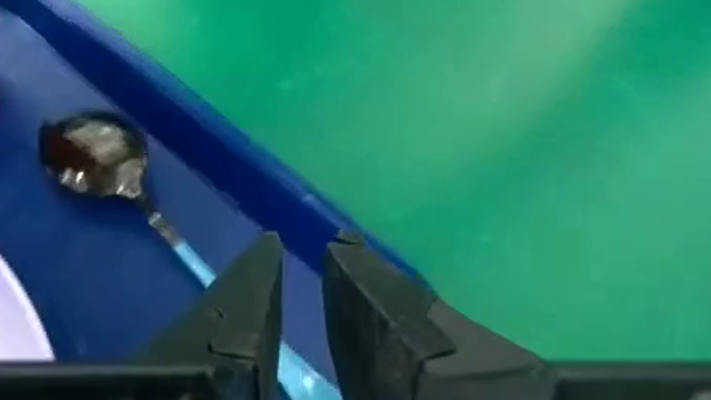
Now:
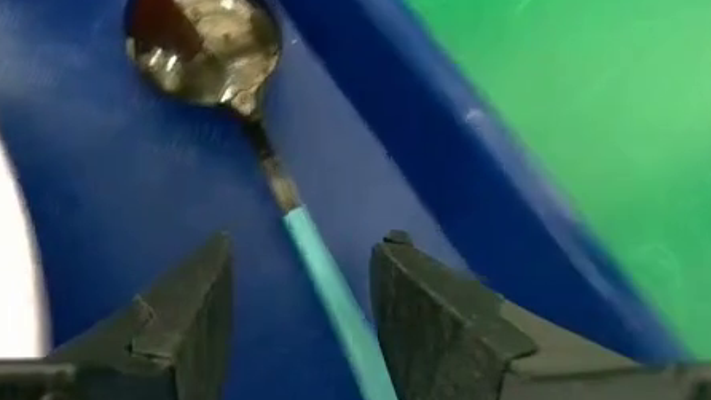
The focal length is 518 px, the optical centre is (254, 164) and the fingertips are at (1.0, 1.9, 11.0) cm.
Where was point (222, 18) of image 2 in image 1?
[104, 141]
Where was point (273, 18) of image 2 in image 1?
[138, 134]
